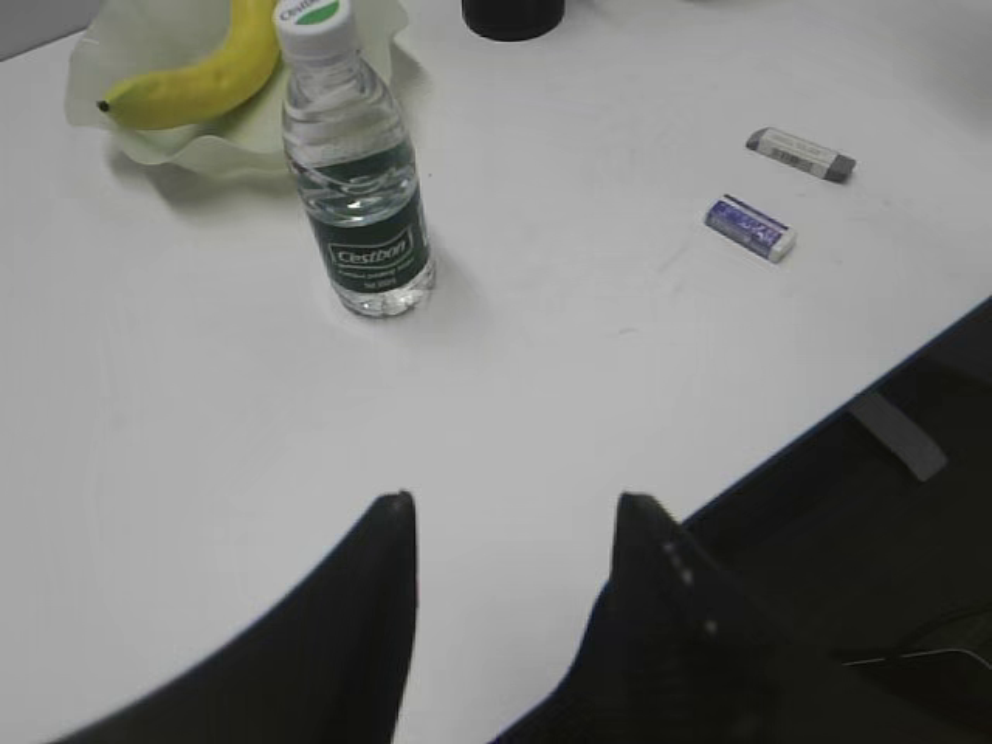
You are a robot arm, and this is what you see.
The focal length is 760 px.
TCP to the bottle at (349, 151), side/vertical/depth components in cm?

Left: 6.8 cm, up: 3.4 cm and forward: 23.8 cm.

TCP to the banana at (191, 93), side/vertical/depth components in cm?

Left: 19.3 cm, up: 4.9 cm and forward: 39.5 cm.

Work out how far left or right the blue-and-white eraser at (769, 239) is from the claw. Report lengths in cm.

Right: 14.9 cm.

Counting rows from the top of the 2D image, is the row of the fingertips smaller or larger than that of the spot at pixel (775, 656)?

Smaller.

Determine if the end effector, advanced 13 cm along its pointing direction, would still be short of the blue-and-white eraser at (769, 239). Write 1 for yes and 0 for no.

1

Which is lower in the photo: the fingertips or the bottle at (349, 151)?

The fingertips.

